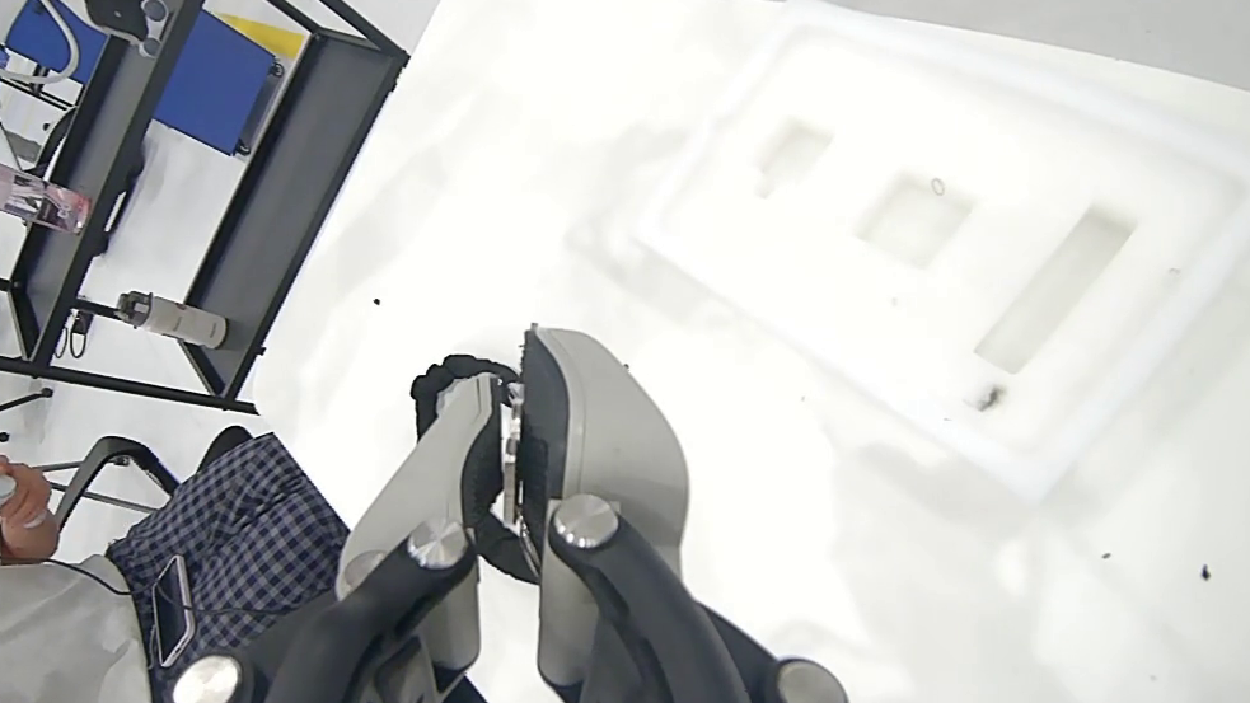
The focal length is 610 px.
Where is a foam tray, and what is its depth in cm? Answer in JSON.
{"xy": [1009, 238], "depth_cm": 33.1}
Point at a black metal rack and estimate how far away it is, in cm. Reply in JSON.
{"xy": [290, 173], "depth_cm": 125.8}
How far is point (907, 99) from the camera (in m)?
0.376
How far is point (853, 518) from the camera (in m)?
0.376
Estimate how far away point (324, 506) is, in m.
0.838
